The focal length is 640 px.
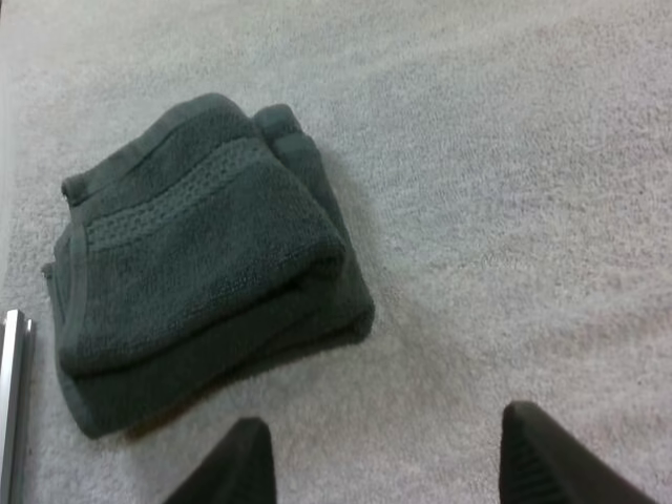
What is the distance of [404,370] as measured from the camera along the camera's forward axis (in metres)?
0.32

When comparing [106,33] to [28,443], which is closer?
[28,443]

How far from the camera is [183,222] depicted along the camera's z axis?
331 mm

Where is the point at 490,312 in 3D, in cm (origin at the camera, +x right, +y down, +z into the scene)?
(7.3, 2.5, 32.8)

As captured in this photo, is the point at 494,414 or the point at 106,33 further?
the point at 106,33

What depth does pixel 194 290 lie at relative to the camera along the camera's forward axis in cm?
30.5

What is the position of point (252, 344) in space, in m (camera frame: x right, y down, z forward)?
(-0.046, 0.039, 0.303)

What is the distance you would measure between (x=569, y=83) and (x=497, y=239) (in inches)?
4.73

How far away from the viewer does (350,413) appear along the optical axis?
1.023 ft

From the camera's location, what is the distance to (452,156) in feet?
1.25

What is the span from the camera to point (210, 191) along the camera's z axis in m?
0.34

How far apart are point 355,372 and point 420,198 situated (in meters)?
0.11

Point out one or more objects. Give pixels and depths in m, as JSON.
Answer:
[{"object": "folded towel", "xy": [200, 252], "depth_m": 0.318}]

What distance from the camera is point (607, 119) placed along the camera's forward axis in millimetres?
376

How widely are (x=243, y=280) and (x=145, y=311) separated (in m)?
0.05

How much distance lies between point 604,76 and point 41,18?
1.373 feet

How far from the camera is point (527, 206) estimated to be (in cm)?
35.6

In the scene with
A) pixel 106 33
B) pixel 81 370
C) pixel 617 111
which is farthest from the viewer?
pixel 106 33
